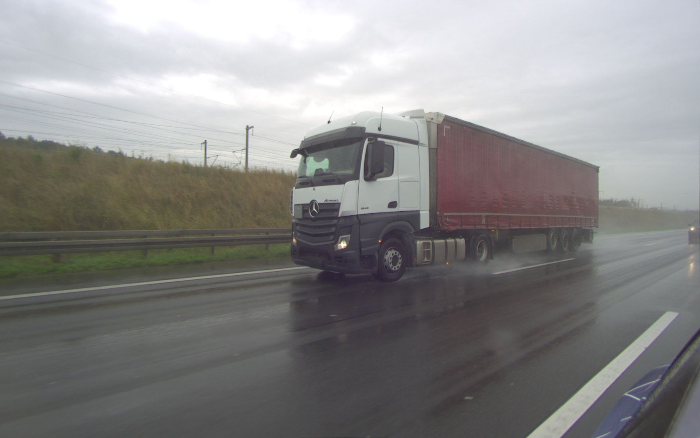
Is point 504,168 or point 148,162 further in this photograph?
point 148,162

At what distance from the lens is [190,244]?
1121 centimetres

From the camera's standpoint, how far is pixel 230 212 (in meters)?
17.1

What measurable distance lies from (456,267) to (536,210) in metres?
5.18

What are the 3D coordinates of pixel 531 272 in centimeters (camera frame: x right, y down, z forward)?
(490, 147, 951)

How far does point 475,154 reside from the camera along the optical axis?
1017cm

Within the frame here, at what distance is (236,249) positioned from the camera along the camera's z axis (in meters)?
13.6

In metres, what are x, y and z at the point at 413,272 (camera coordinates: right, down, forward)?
(1.57, 1.27, 8.36)

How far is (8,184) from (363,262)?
13840 mm

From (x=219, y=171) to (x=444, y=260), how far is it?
48.3 feet

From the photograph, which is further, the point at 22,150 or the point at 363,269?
the point at 22,150

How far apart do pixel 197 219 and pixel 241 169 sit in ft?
24.2

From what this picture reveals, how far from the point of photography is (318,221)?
8759 mm

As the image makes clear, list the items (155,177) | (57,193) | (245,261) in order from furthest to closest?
(155,177)
(57,193)
(245,261)

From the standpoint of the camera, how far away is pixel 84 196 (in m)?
13.9

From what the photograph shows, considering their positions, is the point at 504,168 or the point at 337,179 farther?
the point at 504,168

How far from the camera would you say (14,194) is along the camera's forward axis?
12668mm

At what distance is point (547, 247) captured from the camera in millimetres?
13192

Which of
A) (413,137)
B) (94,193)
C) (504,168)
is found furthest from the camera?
(94,193)

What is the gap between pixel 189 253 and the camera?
37.9ft

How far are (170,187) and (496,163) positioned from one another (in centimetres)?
1391

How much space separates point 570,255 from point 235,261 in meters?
12.3

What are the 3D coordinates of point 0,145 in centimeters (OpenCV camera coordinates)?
(-1412, -275, 1484)
